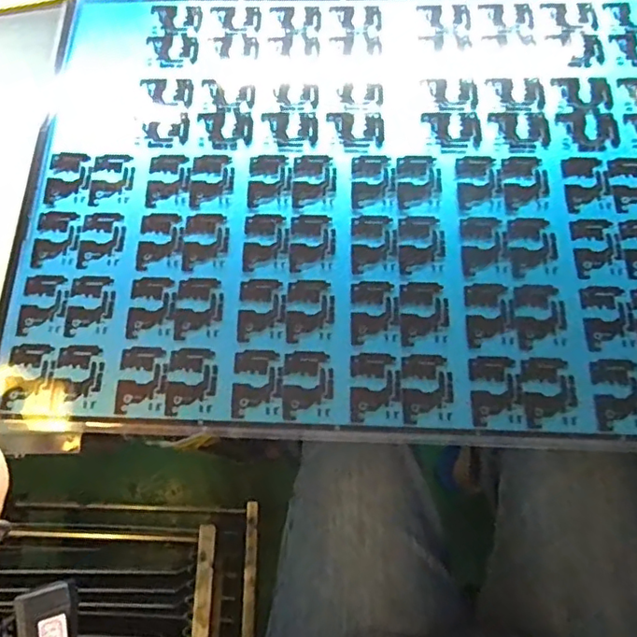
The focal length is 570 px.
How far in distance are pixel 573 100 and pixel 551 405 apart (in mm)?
266

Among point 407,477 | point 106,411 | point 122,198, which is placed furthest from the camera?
point 407,477

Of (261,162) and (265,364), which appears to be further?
(261,162)

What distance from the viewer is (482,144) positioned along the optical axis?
48.2 centimetres

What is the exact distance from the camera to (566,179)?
475 mm

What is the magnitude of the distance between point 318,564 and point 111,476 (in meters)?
0.738

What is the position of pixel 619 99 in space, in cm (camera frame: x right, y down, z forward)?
(26.0, -19.1, 49.1)

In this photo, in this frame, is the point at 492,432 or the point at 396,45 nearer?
the point at 492,432

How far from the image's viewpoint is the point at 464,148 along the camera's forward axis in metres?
0.481

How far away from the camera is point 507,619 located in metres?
0.527

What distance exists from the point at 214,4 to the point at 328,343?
0.353 metres

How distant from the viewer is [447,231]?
1.505 ft

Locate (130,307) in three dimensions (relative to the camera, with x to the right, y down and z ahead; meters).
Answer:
(-0.150, -0.010, 0.443)

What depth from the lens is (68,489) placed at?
110.5 centimetres

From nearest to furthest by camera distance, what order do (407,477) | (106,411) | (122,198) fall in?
1. (106,411)
2. (122,198)
3. (407,477)

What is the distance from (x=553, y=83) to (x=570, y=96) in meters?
0.019

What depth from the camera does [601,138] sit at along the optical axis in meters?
0.482

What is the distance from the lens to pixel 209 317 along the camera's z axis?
44.1cm

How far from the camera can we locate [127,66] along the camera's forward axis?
50.8 cm

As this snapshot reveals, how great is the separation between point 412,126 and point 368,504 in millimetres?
347

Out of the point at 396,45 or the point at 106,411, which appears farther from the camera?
the point at 396,45

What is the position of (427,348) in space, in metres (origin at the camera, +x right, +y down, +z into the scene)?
(0.082, 0.021, 0.435)

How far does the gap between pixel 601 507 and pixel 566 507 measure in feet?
0.094
